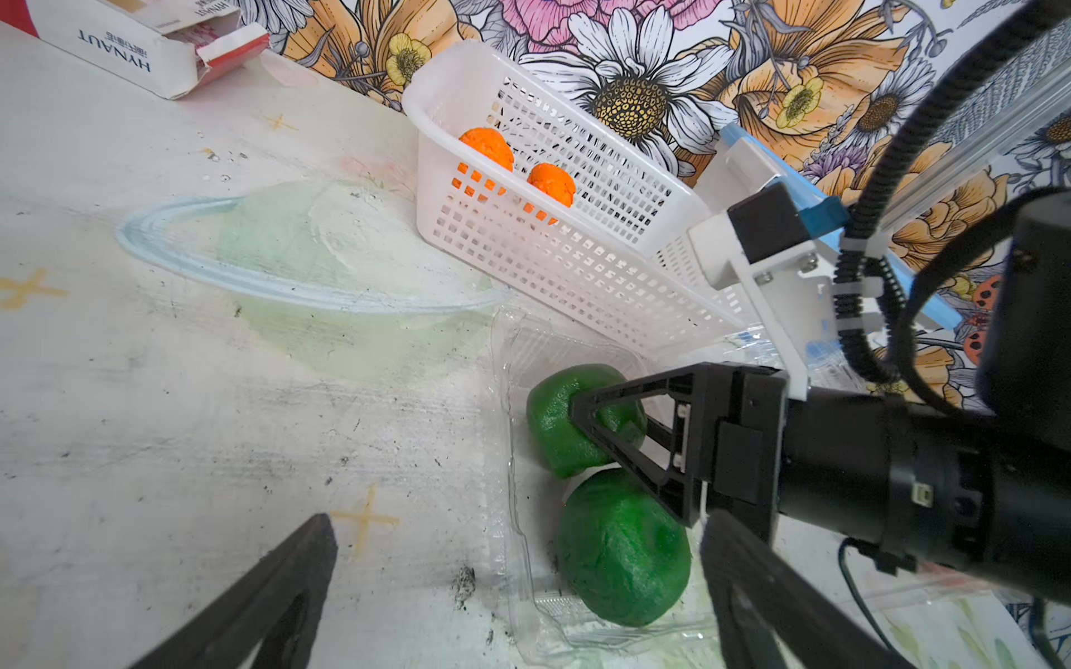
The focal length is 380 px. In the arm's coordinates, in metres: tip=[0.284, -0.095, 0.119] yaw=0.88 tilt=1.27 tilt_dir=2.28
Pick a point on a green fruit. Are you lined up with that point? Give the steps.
Green fruit: pixel (622, 544)
Spot straight below the gripper: (400, 608)
Offset right in the image ≈ 0.090 m
Offset up in the image ≈ 0.023 m
Image right, in the arm's axes = (cos(yaw), sin(yaw)) = (cos(0.88), sin(0.88)) = (0.637, 0.771)
Image up, in the arm's axes = (-sin(yaw), cos(yaw)) = (-0.771, 0.637)
Move = offset right × image right + offset up × image up = 0.090 × (0.637, 0.771) + 0.023 × (-0.771, 0.637) = (0.040, 0.084) m
Goal = tip + move = (0.284, -0.095) + (0.040, 0.084) = (0.324, -0.011) m
Length of the move = √(0.040² + 0.084²) = 0.093 m
Lined up (within 0.02 m)? 0.093 ≥ 0.02, so no
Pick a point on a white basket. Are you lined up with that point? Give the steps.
White basket: pixel (578, 263)
Spot straight below the gripper: (400, 608)
Offset right in the image ≈ 0.077 m
Offset up in the image ≈ 0.209 m
Image right, in the arm's axes = (cos(yaw), sin(yaw)) = (cos(0.88), sin(0.88)) = (0.637, 0.771)
Image up, in the arm's axes = (-sin(yaw), cos(yaw)) = (-0.771, 0.637)
Move = offset right × image right + offset up × image up = 0.077 × (0.637, 0.771) + 0.209 × (-0.771, 0.637) = (-0.112, 0.193) m
Goal = tip + move = (0.284, -0.095) + (-0.112, 0.193) = (0.172, 0.098) m
Length of the move = √((-0.112)² + 0.193²) = 0.223 m
Lined up (within 0.02 m)? 0.223 ≥ 0.02, so no
